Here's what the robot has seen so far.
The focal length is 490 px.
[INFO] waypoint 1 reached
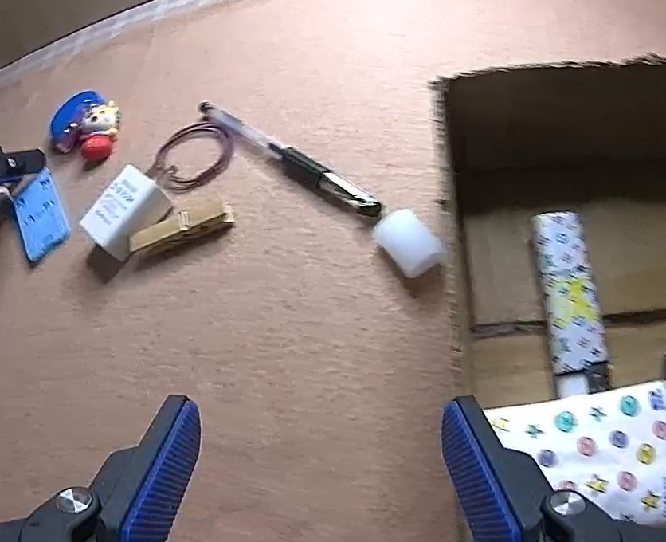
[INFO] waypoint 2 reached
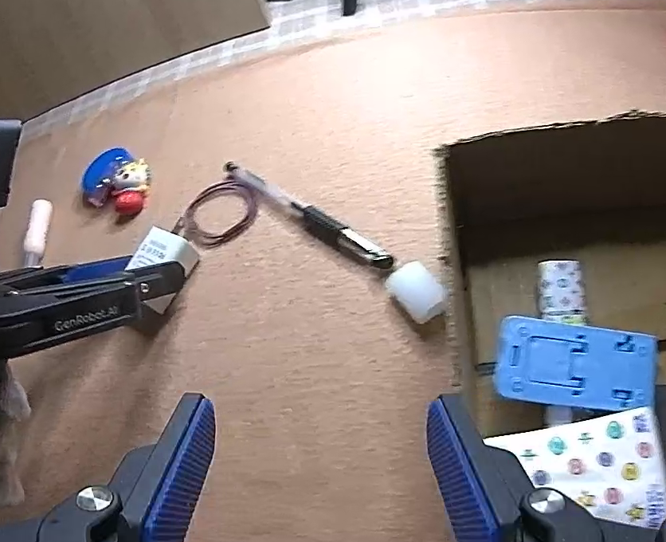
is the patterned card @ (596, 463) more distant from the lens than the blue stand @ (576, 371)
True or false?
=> false
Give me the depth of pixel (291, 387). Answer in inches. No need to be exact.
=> Looks like 10in.
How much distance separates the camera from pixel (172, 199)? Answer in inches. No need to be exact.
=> It's roughly 14in from the lens.
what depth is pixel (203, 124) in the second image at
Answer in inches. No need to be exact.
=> It's roughly 15in from the lens.
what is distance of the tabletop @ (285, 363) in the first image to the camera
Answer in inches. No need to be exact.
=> It's roughly 9in from the lens.
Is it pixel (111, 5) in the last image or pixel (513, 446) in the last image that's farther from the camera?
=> Farther: pixel (111, 5) in the last image
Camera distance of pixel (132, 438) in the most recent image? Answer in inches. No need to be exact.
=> Somewhere near 10in.
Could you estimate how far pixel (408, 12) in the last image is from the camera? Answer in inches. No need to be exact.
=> 16in.
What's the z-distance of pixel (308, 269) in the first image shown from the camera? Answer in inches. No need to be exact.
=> 9in from the camera.
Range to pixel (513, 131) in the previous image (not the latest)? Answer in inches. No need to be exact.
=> Maybe 8in.
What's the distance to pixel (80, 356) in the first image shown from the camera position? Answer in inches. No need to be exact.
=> Looks like 10in.
